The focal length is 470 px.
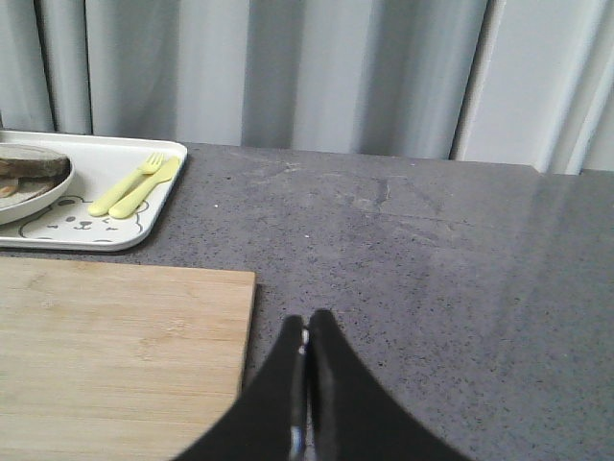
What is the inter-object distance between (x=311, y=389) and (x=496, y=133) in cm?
67.9

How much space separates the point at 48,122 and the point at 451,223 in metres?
0.59

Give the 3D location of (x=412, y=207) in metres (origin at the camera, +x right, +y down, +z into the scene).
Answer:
(0.131, -0.014, 0.575)

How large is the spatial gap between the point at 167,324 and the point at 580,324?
1.133ft

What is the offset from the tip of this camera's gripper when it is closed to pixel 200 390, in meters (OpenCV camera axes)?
(-0.068, 0.076, 0.184)

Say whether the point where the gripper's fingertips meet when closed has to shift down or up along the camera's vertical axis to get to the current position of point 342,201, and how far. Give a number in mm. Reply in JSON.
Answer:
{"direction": "up", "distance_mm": 54}

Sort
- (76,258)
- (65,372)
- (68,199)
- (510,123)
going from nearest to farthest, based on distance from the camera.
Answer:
(65,372) → (76,258) → (68,199) → (510,123)

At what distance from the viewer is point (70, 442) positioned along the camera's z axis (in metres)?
0.26

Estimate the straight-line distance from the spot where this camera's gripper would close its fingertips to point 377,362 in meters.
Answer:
0.26

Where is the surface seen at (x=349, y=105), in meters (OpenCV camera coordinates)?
(0.066, -0.166, 0.689)

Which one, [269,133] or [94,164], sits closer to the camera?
[94,164]

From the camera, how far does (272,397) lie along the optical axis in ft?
0.26

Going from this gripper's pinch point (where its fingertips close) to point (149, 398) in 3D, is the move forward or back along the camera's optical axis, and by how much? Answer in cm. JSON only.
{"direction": "forward", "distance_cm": 17.5}

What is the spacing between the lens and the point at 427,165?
2.277 ft

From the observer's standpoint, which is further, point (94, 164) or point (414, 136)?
point (414, 136)

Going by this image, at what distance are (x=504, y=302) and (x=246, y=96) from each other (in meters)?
0.45

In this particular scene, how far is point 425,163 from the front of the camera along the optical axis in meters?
0.70

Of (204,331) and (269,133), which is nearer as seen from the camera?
(204,331)

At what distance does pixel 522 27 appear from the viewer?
0.62 metres

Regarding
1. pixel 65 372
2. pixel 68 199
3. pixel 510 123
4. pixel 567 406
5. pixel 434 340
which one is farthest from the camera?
pixel 510 123

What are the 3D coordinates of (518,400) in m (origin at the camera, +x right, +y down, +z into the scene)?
(0.150, 0.127, 0.334)

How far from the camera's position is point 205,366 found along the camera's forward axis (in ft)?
1.04

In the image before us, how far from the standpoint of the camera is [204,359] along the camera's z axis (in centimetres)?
32.2

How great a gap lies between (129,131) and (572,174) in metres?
0.67

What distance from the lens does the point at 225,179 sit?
60.4 cm

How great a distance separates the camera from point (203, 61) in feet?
2.22

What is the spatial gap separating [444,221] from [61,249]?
1.327 ft
